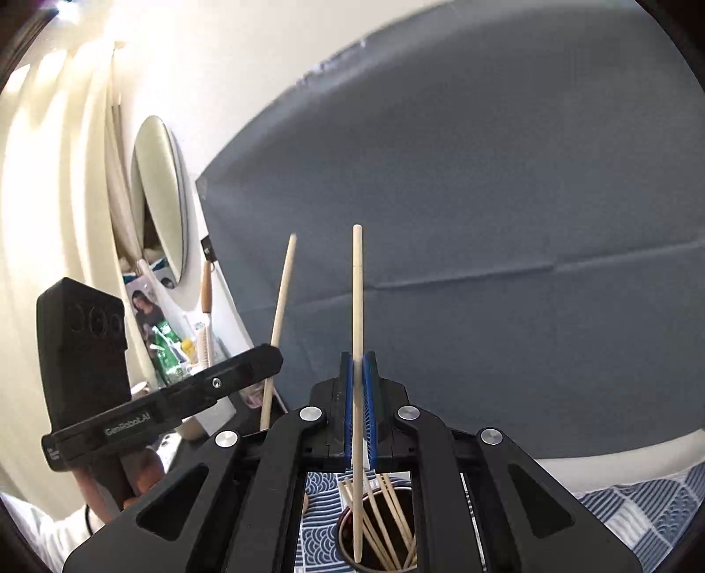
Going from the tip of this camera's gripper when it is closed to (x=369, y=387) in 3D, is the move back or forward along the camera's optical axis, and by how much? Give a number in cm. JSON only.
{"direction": "back", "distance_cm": 3.0}

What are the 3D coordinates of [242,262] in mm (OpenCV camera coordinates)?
(-209, -60, 486)

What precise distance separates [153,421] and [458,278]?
0.28 metres

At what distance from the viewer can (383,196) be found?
0.28m

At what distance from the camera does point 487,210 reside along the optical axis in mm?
226

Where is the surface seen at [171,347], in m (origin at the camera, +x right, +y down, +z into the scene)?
(-0.657, 0.194, 0.817)

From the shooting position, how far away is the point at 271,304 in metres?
0.48

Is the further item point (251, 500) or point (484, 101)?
point (484, 101)

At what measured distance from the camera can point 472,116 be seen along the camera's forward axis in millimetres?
195

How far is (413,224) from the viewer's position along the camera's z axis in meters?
0.27

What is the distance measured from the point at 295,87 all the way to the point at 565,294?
403 mm

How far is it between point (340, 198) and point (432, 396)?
287 mm

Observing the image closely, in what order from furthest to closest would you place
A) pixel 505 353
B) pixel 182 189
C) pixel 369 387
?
1. pixel 182 189
2. pixel 505 353
3. pixel 369 387

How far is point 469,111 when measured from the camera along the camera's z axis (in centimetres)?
19.4

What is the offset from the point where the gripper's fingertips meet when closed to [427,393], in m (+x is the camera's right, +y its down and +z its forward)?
(0.103, 0.102, 0.221)

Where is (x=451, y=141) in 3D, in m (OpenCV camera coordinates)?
(0.095, -0.145, 0.218)

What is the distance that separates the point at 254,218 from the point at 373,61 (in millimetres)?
306

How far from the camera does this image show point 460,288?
0.27m

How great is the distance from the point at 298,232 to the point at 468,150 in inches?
9.79

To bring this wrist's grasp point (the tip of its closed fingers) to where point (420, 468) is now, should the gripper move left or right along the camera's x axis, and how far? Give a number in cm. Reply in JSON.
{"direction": "right", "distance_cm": 1.7}

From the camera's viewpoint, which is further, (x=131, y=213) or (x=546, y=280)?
(x=131, y=213)

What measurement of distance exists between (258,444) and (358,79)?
0.33m

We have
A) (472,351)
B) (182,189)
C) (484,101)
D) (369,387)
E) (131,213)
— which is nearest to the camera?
(369,387)

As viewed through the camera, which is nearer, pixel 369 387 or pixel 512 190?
pixel 369 387

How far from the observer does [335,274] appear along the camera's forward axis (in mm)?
361

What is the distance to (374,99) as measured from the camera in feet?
0.78

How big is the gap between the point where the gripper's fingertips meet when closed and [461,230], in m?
0.19
